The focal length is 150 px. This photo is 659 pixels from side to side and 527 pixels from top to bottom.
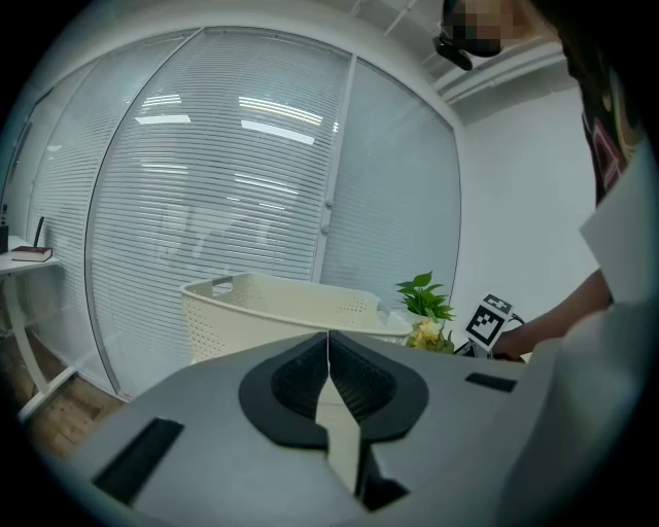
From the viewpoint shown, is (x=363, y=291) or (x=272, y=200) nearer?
(x=363, y=291)

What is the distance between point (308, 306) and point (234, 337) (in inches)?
9.80

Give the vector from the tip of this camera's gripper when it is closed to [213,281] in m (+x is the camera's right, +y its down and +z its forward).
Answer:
(-0.234, -0.014, 0.151)

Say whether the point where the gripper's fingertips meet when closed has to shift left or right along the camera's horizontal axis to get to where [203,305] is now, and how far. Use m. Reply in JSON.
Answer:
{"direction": "left", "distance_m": 0.180}

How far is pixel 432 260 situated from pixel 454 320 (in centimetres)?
64.7

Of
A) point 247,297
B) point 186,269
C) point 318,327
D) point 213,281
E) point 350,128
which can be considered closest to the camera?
point 318,327

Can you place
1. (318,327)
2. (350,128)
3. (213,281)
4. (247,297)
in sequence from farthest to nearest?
(350,128) → (247,297) → (213,281) → (318,327)

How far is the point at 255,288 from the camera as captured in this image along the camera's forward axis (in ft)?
1.335

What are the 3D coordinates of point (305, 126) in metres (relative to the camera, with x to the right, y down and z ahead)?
(-0.103, -0.580, 0.535)

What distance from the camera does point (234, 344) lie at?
0.180 metres

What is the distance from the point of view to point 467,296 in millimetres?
1002

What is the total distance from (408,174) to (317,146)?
20.87 inches

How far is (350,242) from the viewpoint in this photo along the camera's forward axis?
25.62 inches

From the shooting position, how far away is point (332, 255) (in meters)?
0.625

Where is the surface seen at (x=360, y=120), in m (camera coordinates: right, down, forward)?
(0.162, -0.724, 0.628)

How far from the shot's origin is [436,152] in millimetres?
861

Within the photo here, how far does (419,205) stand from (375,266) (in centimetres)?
47.5

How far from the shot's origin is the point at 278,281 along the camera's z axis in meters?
0.413

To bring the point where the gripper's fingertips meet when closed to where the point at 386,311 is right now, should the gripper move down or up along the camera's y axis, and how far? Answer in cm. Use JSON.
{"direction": "down", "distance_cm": 4.4}

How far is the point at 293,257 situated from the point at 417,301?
0.450 meters

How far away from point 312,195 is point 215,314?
20.86 inches

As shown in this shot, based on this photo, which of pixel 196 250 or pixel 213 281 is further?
pixel 196 250

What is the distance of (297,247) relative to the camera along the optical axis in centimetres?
57.5

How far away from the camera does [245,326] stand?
0.578 feet

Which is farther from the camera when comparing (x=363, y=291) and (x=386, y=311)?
(x=363, y=291)

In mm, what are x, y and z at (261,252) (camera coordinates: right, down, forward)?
(-246, -31, 531)

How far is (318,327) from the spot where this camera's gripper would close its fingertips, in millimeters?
75
